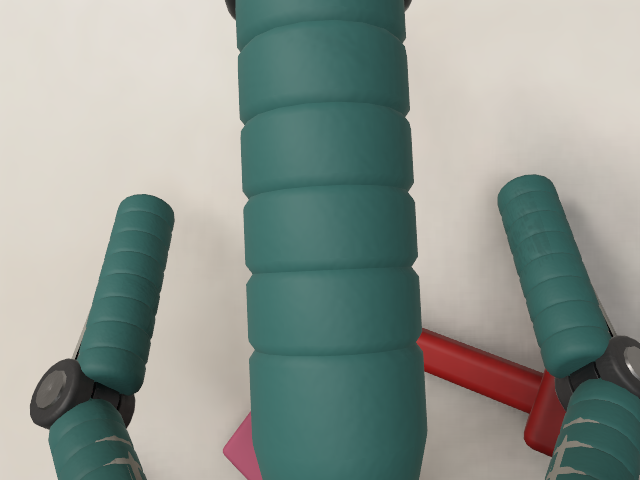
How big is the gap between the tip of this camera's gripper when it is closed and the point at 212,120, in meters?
0.08

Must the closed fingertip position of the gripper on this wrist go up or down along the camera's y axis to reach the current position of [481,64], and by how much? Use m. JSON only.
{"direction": "up", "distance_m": 0.022}

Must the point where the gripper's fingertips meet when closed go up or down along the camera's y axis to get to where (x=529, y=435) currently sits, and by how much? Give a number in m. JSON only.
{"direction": "down", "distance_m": 0.071}

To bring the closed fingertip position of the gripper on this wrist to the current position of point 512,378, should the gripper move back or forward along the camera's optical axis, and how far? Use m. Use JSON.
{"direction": "forward", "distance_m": 0.020}

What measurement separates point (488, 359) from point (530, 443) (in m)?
0.02

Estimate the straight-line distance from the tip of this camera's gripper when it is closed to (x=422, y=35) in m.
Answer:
0.06

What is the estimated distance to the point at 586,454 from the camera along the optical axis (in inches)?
4.01

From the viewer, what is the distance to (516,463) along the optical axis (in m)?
0.16

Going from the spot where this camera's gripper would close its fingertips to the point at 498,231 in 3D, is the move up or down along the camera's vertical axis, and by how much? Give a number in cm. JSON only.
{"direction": "down", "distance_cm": 2.3}

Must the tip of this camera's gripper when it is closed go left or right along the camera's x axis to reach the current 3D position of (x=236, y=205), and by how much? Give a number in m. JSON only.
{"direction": "left", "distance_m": 0.028}

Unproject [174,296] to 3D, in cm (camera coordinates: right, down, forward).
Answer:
(-4.8, 1.8, 20.1)

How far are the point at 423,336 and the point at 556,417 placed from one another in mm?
37

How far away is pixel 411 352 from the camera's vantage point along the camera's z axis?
0.05 m

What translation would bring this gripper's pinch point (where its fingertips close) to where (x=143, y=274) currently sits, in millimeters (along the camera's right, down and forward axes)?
(-41, 33, 5)

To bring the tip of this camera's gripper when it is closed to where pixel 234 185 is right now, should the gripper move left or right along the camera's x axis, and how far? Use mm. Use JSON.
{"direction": "left", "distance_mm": 29}

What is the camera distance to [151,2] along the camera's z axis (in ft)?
0.68

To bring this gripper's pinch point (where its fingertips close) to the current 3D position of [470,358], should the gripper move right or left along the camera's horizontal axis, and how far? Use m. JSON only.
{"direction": "right", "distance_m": 0.036}

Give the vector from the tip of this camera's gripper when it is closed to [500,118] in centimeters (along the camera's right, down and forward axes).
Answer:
(4.5, -0.7, 3.2)

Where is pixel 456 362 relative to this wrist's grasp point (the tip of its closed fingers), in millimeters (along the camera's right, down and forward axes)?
(32, 56, 25)
